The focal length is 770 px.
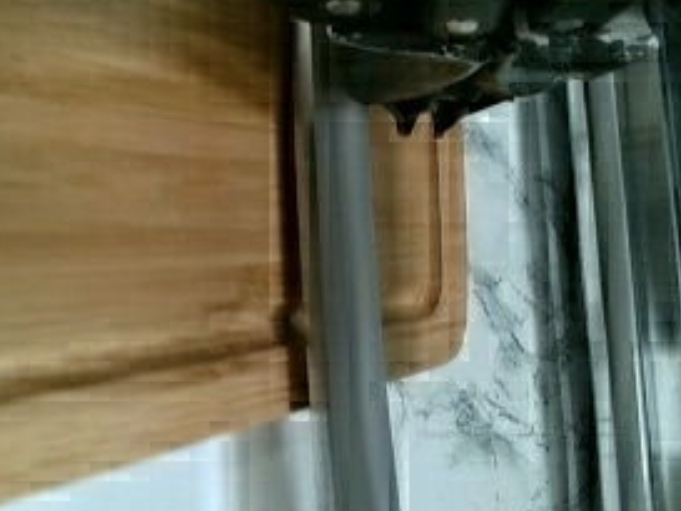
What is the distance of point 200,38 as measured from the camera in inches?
6.04

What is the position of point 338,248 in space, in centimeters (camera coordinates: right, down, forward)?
(-0.1, -0.2, 15.9)

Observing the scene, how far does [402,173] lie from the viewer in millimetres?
211

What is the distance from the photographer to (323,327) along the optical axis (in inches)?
6.26

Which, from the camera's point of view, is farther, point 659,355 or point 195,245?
point 659,355

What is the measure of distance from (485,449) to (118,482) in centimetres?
15.6

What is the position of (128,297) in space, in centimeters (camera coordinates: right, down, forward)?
(-3.7, 0.7, 13.3)

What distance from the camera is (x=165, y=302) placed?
140mm

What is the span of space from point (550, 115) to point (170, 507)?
0.257 meters

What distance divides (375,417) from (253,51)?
0.269 feet

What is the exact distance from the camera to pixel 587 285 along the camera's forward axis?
31.9 cm

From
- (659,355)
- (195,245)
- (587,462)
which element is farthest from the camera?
(587,462)

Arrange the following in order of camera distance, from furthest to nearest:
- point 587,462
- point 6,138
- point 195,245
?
point 587,462 > point 195,245 > point 6,138

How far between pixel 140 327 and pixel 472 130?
0.616 ft

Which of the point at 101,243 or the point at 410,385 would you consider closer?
the point at 101,243

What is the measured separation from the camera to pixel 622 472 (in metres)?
0.305

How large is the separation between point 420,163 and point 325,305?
74 millimetres

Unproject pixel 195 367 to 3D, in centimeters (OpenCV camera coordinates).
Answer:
(-2.7, 2.1, 14.3)

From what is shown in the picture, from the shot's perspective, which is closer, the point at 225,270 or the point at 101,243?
the point at 101,243

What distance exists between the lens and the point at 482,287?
0.284 meters

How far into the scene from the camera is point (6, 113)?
0.118 meters

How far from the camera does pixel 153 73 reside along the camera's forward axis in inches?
5.61

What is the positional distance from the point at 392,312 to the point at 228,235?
6.2 cm
